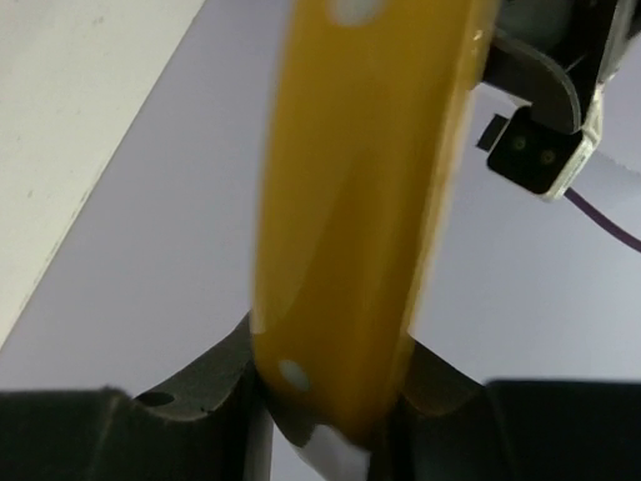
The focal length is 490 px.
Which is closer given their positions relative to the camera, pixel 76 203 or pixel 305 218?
pixel 305 218

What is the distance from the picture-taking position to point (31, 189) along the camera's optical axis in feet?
1.590

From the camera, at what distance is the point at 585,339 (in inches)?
31.12

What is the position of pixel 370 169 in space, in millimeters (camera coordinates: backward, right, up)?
(-65, 7, 9)

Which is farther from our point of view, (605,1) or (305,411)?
(605,1)

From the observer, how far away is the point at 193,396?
0.238 ft

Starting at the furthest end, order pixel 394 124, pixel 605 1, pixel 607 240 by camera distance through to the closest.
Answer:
pixel 607 240
pixel 605 1
pixel 394 124

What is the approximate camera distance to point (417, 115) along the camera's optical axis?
2.41 inches

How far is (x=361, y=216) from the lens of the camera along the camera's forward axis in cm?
6.7

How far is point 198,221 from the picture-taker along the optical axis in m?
0.687

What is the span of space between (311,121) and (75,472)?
48 mm

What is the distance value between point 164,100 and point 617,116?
721mm

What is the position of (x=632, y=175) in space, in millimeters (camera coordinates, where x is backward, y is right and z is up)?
(-892, 575, 120)

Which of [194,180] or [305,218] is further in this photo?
[194,180]

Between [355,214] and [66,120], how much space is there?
0.516 meters

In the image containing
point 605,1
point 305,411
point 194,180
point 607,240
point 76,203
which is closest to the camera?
point 305,411

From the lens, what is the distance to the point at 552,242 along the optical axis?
0.817 m

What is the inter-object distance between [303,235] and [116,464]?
0.129 ft

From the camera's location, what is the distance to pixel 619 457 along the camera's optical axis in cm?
3.1

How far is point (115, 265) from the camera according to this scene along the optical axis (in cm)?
64.8

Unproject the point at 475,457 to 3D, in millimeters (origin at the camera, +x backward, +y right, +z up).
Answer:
(-42, 13, -18)

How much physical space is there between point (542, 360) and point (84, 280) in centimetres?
67.5

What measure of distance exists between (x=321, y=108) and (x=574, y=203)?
896 millimetres
